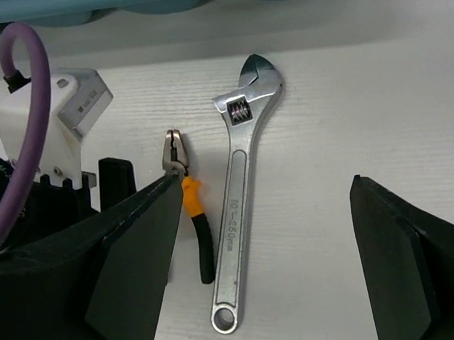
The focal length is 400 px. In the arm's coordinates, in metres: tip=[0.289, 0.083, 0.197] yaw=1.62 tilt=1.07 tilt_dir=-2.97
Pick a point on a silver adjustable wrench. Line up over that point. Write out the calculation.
Silver adjustable wrench: at (235, 212)
Where the gripper would land: (320, 198)
Error right in the picture ≈ -0.073 m
Error up in the picture ≈ -0.012 m
Picture right, in the arm's axes = (cos(yaw), sin(yaw)) = (cos(1.62), sin(1.62)) = (-0.049, 0.999)
Picture up, in the arm's axes = (-sin(yaw), cos(yaw)) = (-0.999, -0.049)
Move = error right × picture right + error up × picture up = -0.073 × (-0.049, 0.999) + (-0.012) × (-0.999, -0.049) = (0.016, -0.072) m
New position = tip + move = (0.289, 0.083) + (0.016, -0.072) = (0.305, 0.011) m
Length of the move = √(0.016² + (-0.072)²) = 0.074 m
Lined up already (within 0.02 m)? 0.074 ≥ 0.02, so no
